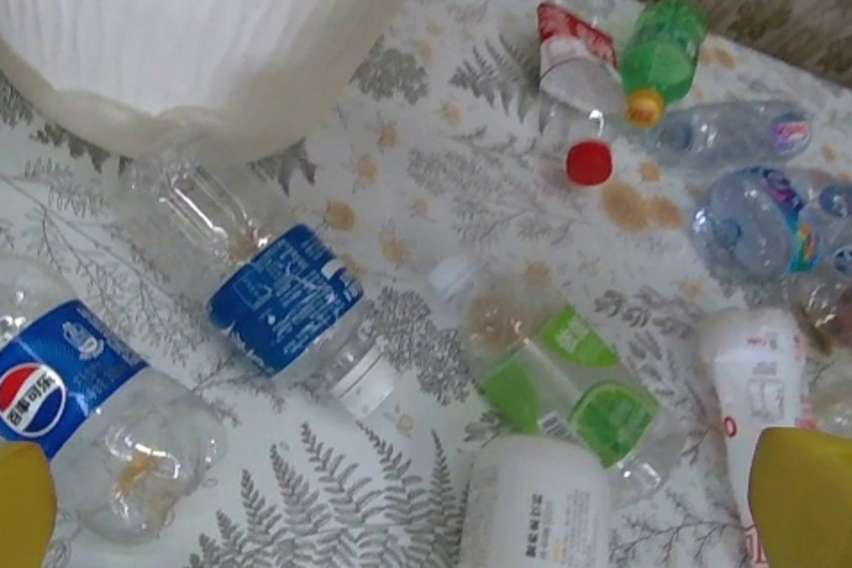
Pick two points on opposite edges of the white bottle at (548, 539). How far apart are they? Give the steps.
Physical size: about 6.5 cm
Edge pixels: (463, 539), (608, 539)
Size in the image = 608 - 463 = 145 px
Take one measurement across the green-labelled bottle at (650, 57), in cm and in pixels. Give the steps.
Physical size: about 6.0 cm
Edge pixels: (623, 49), (694, 72)
Size in the image = sqrt((694 - 623)^2 + (72 - 49)^2) = 75 px
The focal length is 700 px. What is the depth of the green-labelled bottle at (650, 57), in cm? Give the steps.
Distance from the camera = focal length * physical size / size in the image = 700 * 6.0 / 75 = 56.0 cm
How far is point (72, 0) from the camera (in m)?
0.290
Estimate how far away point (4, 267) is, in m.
0.279
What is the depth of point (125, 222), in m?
0.347
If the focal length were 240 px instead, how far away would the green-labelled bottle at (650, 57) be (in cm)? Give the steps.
Distance from the camera = focal length * physical size / size in the image = 240 * 6.0 / 75 = 19.2 cm
